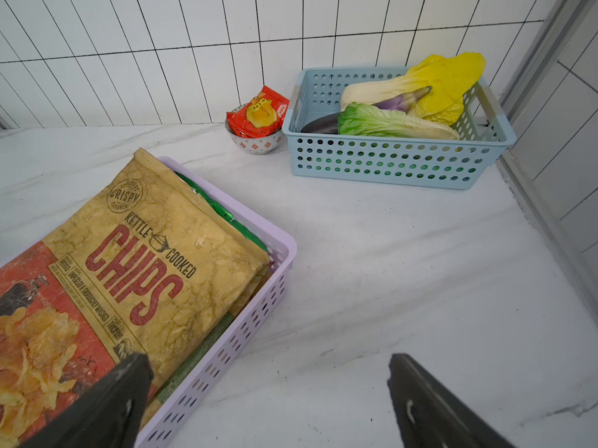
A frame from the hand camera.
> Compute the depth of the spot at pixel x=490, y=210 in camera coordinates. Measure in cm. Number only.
38.9
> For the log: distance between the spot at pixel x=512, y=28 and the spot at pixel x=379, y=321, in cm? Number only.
48.8
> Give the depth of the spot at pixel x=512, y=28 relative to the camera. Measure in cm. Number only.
44.4
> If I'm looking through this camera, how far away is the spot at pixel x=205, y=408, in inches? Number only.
9.4
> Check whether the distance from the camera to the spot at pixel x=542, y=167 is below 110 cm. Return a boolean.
True
